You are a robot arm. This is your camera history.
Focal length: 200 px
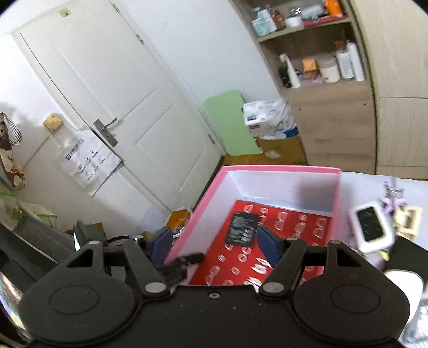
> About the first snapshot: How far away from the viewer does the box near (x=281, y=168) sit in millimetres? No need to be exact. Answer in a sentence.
The distance between the lens and the box near (x=281, y=168) is 295 mm.
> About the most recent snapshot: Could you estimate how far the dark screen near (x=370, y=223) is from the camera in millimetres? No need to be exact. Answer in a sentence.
The dark screen near (x=370, y=223) appears at a camera distance of 220 mm.
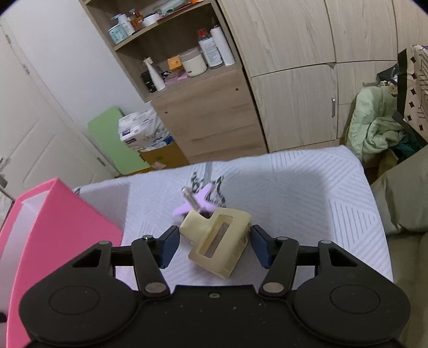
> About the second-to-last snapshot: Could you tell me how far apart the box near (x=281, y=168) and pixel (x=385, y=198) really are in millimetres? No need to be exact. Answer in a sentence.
The box near (x=281, y=168) and pixel (x=385, y=198) are 198 mm apart.
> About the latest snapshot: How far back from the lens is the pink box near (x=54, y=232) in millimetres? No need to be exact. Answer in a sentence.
The depth of the pink box near (x=54, y=232) is 131 mm.
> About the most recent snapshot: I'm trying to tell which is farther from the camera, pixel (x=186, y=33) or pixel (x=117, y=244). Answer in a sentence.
Of the two, pixel (x=186, y=33) and pixel (x=117, y=244), the farther is pixel (x=186, y=33).
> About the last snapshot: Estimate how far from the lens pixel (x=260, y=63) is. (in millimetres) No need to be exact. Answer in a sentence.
The distance between the lens and pixel (x=260, y=63) is 645 mm.
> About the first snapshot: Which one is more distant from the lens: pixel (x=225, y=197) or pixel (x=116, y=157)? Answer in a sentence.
Depth comparison of pixel (x=225, y=197) and pixel (x=116, y=157): the farther is pixel (x=116, y=157).
